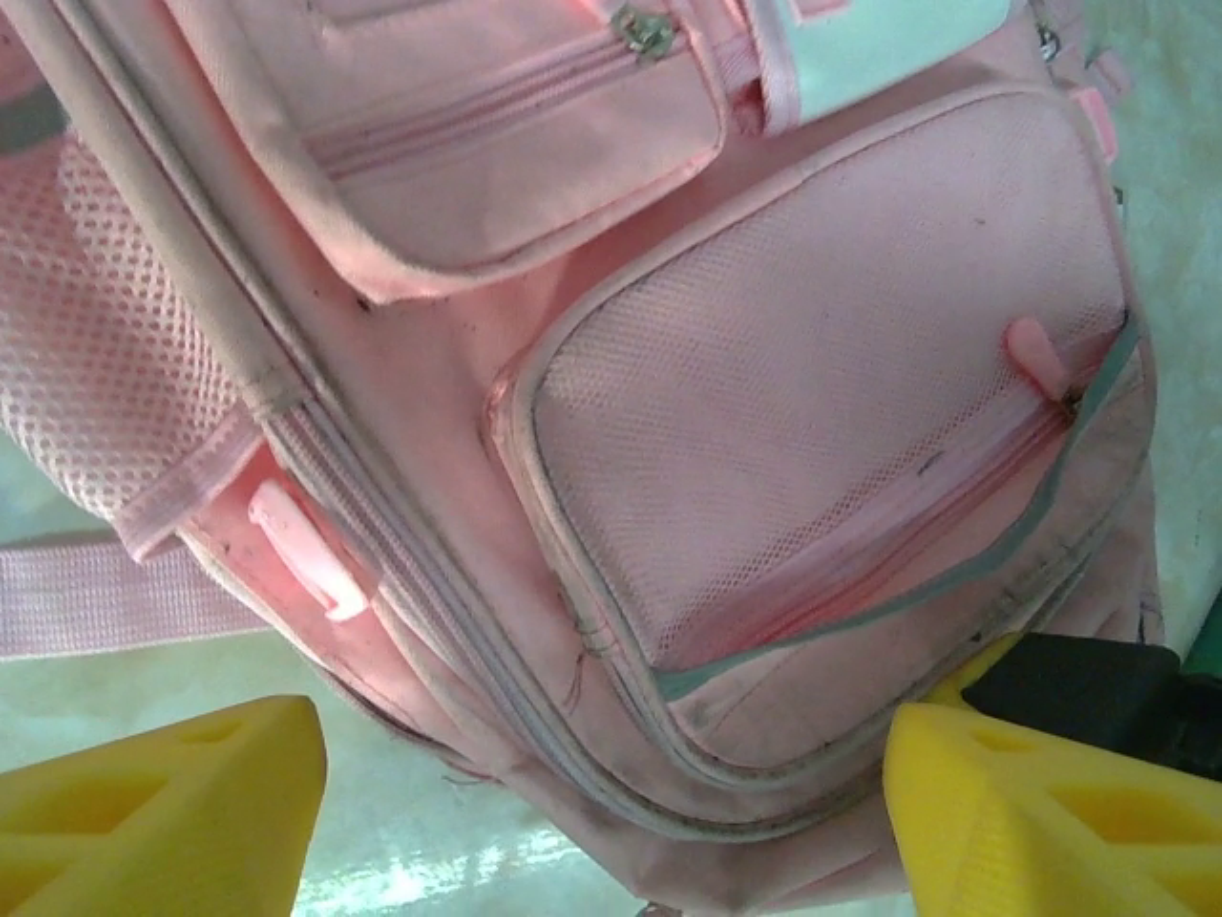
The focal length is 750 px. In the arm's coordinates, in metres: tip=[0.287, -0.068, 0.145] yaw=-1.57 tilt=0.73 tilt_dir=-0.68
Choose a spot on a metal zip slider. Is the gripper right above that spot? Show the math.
Metal zip slider: at (646, 33)
Going straight down, the gripper lands at: (437, 655)
Gap right in the picture ≈ 0.044 m
Gap up in the picture ≈ 0.146 m
Picture right, in the arm's axes = (cos(yaw), sin(yaw)) = (cos(-1.57), sin(-1.57)) = (0.001, -1.000)
Picture up, in the arm's axes = (-sin(yaw), cos(yaw)) = (1.000, 0.001)
Move = gap right * picture right + gap up * picture up = 0.044 * (0.001, -1.000) + 0.146 * (1.000, 0.001) = (0.146, -0.044) m
New position = tip + move = (0.287, -0.068) + (0.146, -0.044) = (0.433, -0.112) m
Distance to move = sqrt(0.146^2 + (-0.044)^2) = 0.152 m
Lined up (within 0.02 m)? 0.152 >= 0.02, so no
